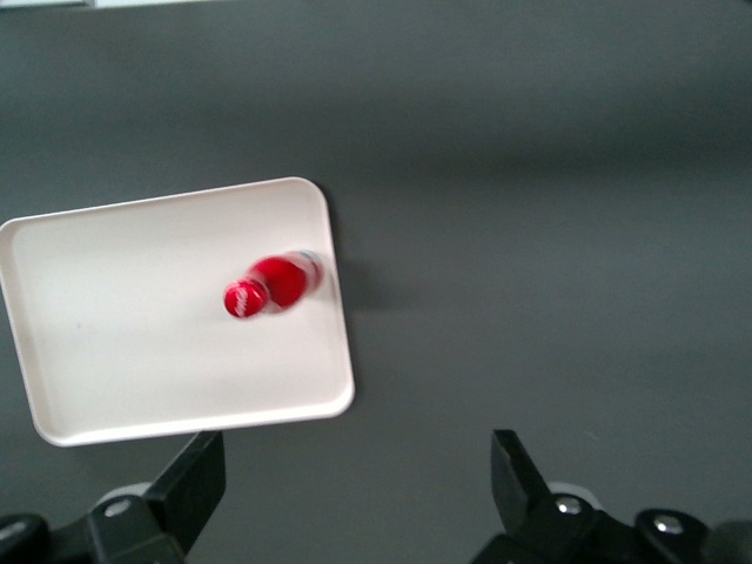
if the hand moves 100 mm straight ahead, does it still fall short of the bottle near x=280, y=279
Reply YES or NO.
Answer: YES
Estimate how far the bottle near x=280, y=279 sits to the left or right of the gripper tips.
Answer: 69 mm left
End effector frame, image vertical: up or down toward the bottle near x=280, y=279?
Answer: up
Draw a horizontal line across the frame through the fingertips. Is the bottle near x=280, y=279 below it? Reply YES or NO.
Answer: NO
